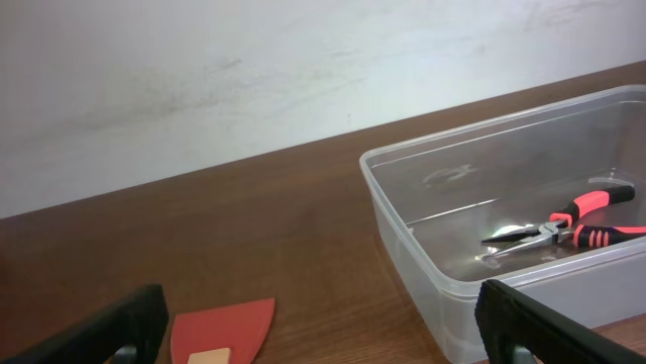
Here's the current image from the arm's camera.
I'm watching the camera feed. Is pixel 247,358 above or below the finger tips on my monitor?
Pixel 247,358 appears below the finger tips in the image.

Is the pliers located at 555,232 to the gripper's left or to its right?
From what I can see, right.

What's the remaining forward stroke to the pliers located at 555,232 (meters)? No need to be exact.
0.19 meters in the pointing direction.

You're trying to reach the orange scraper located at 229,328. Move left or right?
Pretty sure it's left.

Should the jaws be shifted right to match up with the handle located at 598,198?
yes

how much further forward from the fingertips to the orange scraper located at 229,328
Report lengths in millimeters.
Around 133 millimeters to go.

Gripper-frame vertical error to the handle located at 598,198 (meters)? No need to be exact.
The TCP, moving up or down in the end effector's frame to center on the handle located at 598,198, needs to go 0.09 meters down.

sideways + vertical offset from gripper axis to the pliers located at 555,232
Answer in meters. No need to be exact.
To center the pliers located at 555,232 on the tool axis, the gripper moves 0.22 meters to the right and 0.10 meters down.

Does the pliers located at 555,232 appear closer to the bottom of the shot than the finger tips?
No.

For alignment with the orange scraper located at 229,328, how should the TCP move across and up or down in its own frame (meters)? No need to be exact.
It's 0.08 meters to the left and 0.17 meters down in the gripper's frame.

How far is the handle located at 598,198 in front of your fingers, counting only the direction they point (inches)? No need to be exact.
Roughly 9 inches.

